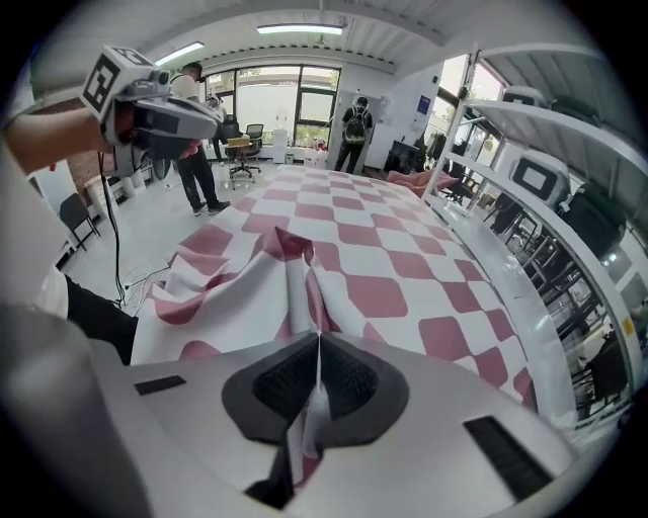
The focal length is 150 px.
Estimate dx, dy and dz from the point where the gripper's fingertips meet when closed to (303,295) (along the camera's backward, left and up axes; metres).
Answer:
(-0.055, 0.013, 0.010)

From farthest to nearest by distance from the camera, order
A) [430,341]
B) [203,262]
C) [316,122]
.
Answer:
[316,122] → [203,262] → [430,341]

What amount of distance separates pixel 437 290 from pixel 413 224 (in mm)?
220

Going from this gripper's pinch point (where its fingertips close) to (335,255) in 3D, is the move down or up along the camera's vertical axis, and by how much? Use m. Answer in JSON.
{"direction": "up", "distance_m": 0.054}

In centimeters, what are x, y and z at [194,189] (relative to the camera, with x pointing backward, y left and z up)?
(-143.1, 151.0, 79.1)

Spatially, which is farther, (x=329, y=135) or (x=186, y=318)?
(x=329, y=135)

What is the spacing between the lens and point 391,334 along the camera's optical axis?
0.529ft

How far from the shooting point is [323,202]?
37.4 cm

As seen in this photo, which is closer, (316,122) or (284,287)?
(284,287)

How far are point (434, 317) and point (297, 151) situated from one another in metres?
4.35

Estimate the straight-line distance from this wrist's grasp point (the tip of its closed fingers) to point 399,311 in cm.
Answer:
13.8

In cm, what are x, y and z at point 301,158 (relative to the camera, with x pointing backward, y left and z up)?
(-357.4, 53.2, 254.6)

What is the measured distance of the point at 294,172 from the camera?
1.751 feet

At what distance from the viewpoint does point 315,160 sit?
3473 millimetres

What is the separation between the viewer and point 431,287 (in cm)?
22.2

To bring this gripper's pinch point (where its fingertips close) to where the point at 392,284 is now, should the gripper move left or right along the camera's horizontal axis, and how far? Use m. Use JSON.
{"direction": "right", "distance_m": 0.113}

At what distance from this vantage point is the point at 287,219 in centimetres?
29.9

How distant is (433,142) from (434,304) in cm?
512.5

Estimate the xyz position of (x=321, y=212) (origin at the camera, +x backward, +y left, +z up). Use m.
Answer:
(-0.334, 0.000, 0.096)

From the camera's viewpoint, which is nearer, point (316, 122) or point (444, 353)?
point (444, 353)

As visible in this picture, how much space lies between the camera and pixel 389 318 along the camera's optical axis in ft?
0.58

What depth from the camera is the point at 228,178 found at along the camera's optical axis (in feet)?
8.15

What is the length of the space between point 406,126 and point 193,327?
4856 millimetres

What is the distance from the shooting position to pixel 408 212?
42.3 cm

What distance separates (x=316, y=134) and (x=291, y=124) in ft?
2.33

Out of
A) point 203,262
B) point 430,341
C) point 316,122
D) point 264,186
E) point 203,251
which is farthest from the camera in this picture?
point 316,122

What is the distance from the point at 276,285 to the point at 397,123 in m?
4.59
